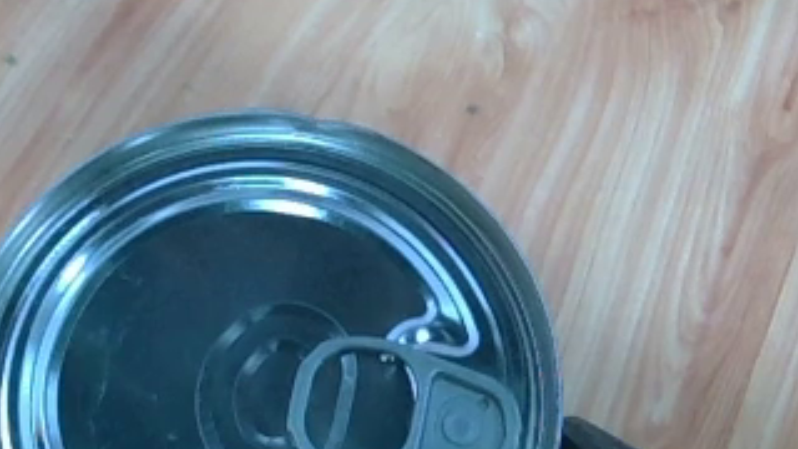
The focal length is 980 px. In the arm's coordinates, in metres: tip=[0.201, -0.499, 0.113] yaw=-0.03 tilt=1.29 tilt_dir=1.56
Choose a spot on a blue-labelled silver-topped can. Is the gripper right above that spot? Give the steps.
Blue-labelled silver-topped can: pixel (258, 372)
Going straight down, the gripper lands at: (254, 426)
Error right in the image ~ 0.001 m
Error up in the image ~ 0.002 m
Image right, in the arm's axes = (cos(yaw), sin(yaw)) = (cos(-0.03), sin(-0.03)) = (1.000, -0.030)
Image up, in the arm's axes = (-sin(yaw), cos(yaw)) = (0.030, 1.000)
Move = error right * image right + error up * image up = 0.001 * (1.000, -0.030) + 0.002 * (0.030, 1.000) = (0.001, 0.002) m
New position = tip + move = (0.201, -0.499) + (0.001, 0.002) = (0.202, -0.497) m
Length of the move = sqrt(0.001**2 + 0.002**2) = 0.002 m
Lined up (within 0.02 m)? 0.002 < 0.02, so yes
